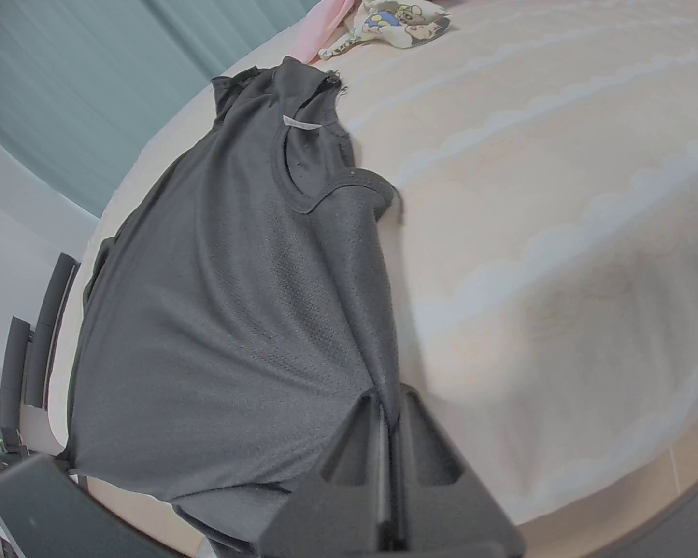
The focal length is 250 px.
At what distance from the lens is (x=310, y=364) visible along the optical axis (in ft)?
0.330

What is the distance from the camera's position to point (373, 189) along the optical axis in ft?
0.358

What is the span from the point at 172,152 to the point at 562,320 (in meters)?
0.684

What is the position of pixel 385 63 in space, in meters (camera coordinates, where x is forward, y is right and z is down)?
(0.190, 0.030, -0.208)

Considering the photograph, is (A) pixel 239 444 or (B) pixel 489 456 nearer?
(B) pixel 489 456

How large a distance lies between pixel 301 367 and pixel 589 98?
21.2 centimetres

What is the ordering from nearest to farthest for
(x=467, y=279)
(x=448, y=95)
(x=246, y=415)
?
1. (x=467, y=279)
2. (x=246, y=415)
3. (x=448, y=95)

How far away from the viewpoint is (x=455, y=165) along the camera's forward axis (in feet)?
0.359

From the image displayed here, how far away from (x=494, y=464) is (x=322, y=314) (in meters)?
0.085

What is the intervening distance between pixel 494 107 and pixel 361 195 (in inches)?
3.98

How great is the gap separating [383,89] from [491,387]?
21.7 centimetres

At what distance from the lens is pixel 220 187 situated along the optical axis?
195 mm

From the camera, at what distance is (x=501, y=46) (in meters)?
0.131

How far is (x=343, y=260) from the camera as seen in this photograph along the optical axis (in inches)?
4.04

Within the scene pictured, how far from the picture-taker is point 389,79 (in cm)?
17.3

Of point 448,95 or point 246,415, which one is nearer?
point 246,415

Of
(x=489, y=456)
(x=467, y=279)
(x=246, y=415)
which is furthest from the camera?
(x=246, y=415)

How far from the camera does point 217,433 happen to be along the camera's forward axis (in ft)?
0.370

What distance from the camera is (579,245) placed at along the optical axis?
0.228ft

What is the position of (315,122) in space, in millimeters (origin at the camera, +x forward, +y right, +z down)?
(177, -30, -123)

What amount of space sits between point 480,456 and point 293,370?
0.255 ft

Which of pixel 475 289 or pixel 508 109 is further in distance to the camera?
pixel 508 109

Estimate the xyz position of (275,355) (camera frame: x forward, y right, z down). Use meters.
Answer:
(0.110, -0.033, 0.034)
